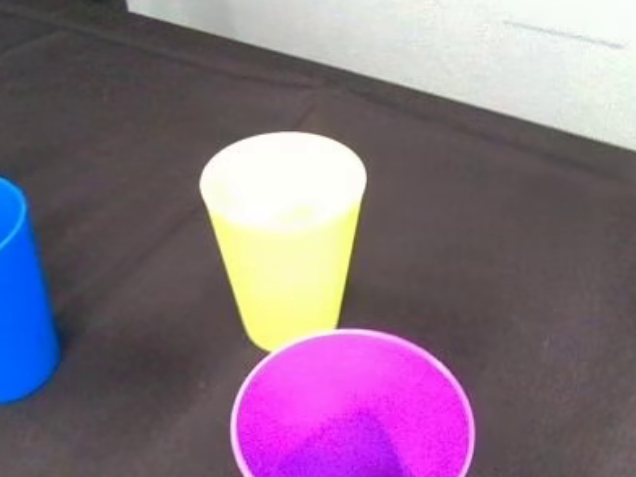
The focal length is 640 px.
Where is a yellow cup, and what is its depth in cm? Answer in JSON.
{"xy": [281, 193], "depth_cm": 27.9}
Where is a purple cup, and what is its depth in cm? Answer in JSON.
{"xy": [352, 425], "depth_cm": 21.5}
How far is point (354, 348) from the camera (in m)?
0.192
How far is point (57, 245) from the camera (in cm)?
34.9
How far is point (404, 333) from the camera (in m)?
0.299
